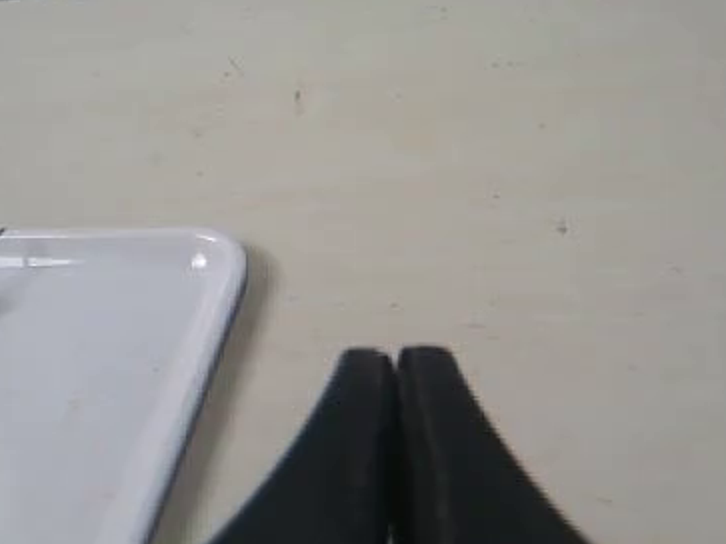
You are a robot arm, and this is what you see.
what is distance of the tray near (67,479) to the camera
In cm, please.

35.1

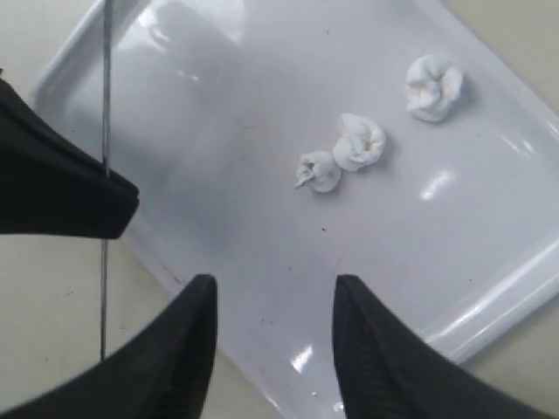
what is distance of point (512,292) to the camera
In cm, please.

19.8

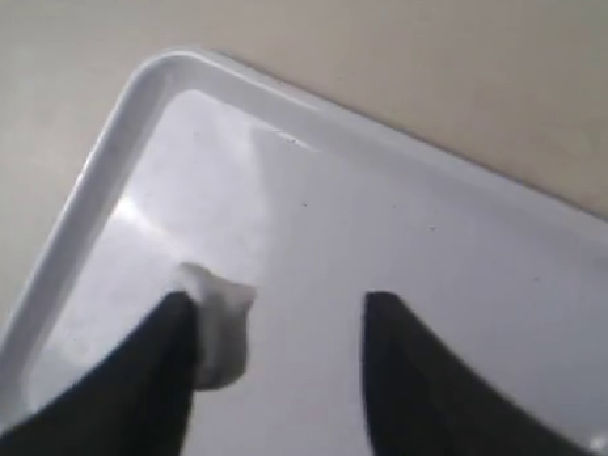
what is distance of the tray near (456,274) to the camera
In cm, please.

22.8

